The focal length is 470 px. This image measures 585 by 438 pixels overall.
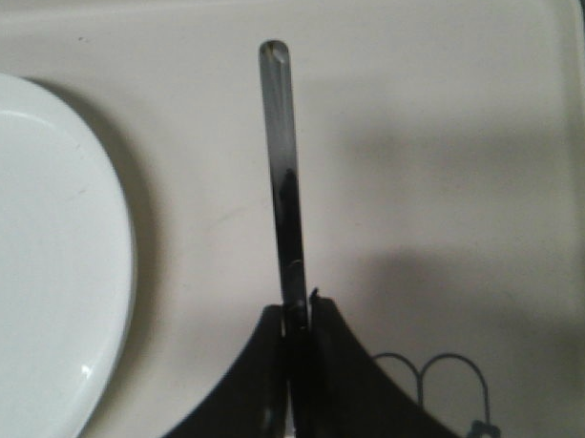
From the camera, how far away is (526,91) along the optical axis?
7.28 inches

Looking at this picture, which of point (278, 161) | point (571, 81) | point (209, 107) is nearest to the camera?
point (278, 161)

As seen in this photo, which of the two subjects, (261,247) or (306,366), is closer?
(306,366)

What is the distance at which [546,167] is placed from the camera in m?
0.178

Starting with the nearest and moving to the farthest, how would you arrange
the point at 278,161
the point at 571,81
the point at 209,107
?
the point at 278,161
the point at 571,81
the point at 209,107

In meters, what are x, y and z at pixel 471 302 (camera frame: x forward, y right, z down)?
(0.175, 0.066, 0.031)

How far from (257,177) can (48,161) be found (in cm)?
9.8

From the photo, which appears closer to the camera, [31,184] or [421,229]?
[421,229]

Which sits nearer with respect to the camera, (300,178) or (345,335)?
(345,335)

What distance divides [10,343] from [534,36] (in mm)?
250

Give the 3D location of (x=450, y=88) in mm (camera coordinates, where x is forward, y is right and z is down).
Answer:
(191, 64, -53)

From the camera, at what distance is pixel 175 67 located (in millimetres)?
213

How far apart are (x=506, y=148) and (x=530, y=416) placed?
3.82 inches

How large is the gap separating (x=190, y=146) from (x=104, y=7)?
0.082m

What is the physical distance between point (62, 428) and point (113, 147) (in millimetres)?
118

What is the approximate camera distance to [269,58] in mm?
93

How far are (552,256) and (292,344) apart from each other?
11.8 cm

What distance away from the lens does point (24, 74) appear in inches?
8.89

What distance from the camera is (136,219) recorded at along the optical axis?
20.4 centimetres

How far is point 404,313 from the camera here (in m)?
0.179

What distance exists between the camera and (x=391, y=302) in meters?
0.180

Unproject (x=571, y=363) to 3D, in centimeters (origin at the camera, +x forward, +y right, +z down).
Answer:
(16.5, 9.6, 5.0)

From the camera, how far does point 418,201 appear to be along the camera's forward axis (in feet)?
0.607
